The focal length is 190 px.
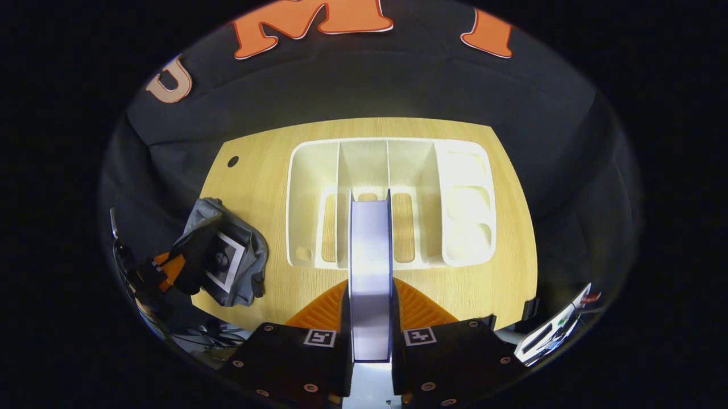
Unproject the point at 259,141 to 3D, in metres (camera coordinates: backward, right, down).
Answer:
(-0.576, -0.403, -0.293)

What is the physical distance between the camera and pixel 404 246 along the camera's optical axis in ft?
1.298

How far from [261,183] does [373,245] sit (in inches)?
19.82

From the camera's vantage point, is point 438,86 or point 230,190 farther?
point 230,190

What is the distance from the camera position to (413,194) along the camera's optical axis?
0.430 metres

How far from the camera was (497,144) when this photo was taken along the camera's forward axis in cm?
49.5

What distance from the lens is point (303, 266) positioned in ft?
1.093

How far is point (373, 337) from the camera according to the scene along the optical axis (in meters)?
0.106

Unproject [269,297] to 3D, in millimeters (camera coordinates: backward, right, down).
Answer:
(-376, -247, 263)

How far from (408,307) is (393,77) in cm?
53.0

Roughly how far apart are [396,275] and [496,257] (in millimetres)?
268

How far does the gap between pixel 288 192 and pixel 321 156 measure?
0.330 feet

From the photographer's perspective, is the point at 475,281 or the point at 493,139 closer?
the point at 475,281

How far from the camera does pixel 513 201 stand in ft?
1.359

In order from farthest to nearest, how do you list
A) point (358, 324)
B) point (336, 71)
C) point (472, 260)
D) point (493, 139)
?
point (493, 139)
point (336, 71)
point (472, 260)
point (358, 324)

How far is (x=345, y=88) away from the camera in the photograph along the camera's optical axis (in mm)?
409

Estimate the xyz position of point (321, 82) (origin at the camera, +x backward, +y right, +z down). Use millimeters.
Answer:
(-371, -116, -386)

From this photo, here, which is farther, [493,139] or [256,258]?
[493,139]

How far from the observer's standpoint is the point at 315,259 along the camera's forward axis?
0.397m

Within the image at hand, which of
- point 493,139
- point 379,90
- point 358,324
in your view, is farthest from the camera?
point 493,139

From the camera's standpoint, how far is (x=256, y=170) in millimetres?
523

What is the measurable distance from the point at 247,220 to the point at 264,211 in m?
0.067

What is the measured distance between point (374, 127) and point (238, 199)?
51.6 cm
